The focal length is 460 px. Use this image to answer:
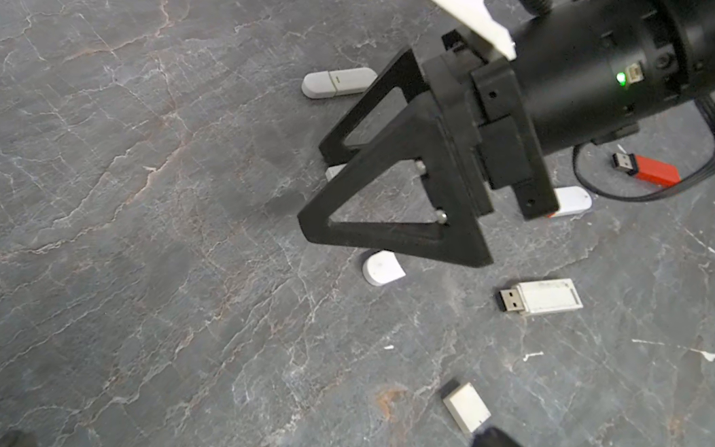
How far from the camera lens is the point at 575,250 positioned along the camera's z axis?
1.180ft

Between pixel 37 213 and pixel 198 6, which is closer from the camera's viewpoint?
pixel 37 213

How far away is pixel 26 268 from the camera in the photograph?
0.202m

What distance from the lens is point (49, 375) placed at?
0.625 feet

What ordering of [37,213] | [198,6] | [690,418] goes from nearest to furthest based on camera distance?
[37,213] → [198,6] → [690,418]

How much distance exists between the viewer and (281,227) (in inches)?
10.70

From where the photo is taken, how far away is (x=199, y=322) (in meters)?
0.230

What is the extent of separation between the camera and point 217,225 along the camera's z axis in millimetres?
255

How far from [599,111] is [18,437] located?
0.221 metres

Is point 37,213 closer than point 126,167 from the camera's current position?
Yes

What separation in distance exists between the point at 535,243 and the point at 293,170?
17.2 centimetres

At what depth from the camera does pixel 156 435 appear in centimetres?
20.3

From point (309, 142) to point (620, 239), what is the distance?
23.4 cm

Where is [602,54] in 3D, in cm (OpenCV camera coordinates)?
(9.1, -6.2, 20.0)

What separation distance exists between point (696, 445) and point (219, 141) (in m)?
0.329

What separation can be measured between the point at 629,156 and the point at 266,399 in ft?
1.119

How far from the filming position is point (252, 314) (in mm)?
244

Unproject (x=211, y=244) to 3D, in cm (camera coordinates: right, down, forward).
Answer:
(-8.4, 1.2, 24.9)

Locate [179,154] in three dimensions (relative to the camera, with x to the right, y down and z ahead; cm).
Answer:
(-10.9, -4.0, 26.2)

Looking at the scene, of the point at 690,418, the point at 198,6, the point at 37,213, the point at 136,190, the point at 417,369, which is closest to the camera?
the point at 37,213

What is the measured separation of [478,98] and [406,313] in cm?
13.5

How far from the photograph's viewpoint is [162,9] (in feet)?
0.983

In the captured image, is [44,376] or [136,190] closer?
[44,376]
